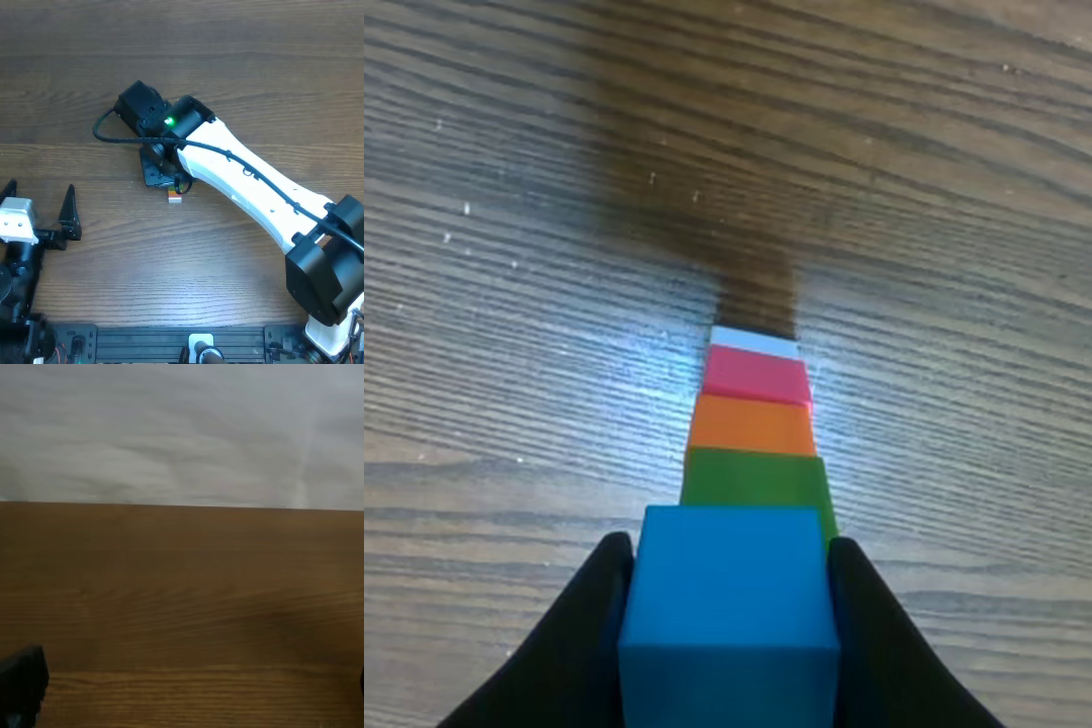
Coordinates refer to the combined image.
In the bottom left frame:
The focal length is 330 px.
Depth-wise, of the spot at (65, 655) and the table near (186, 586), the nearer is the spot at (65, 655).
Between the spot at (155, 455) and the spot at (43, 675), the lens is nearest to the spot at (43, 675).
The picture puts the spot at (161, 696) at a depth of 0.282 meters.
